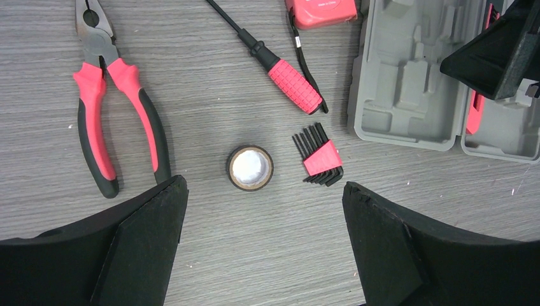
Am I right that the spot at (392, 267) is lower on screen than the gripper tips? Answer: yes
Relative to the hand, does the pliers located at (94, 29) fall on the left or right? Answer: left
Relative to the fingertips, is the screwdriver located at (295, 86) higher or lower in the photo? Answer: higher
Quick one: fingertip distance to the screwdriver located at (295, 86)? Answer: 12.3 cm
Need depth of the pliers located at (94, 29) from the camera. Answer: 20.3 cm
